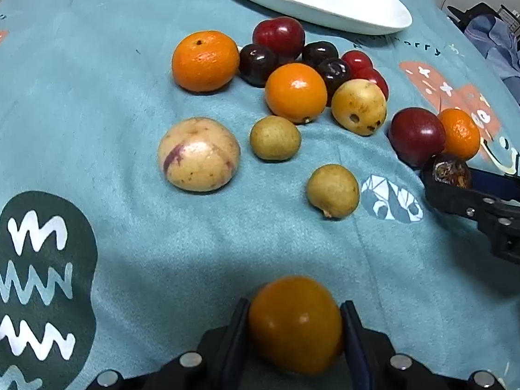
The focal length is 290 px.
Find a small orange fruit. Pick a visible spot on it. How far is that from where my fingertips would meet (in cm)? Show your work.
Where the fingertips would meet: pixel (294, 309), depth ~ 13.1 cm
Small orange fruit: pixel (294, 323), depth ~ 9.4 cm
Ahead = object depth - fingertip depth = 9.4 - 13.1 = -3.7 cm
Right of the fingertips ~ 0.0 cm
Down from the fingertips ~ -0.5 cm
Total distance = sqrt(ahead**2 + right**2 + down**2) = sqrt((-3.7)**2 + 0.0**2 + (-0.5)**2) = 3.7 cm
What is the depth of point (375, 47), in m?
0.258
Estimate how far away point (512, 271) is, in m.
0.192
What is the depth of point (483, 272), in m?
0.179
